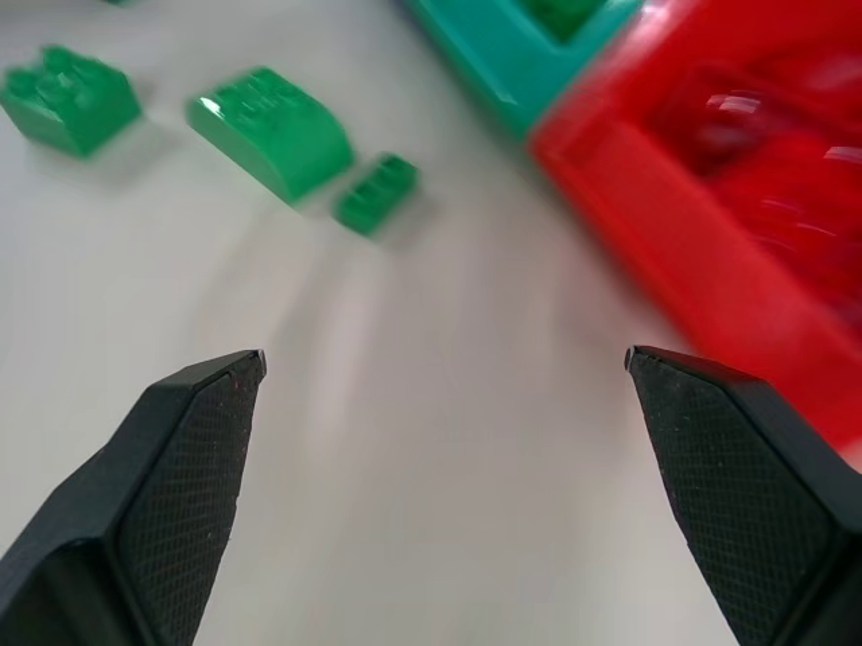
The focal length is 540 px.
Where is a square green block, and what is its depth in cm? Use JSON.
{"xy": [364, 209], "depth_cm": 19.0}
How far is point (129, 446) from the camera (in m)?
0.065
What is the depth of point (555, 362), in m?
0.161
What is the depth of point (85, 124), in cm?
18.7
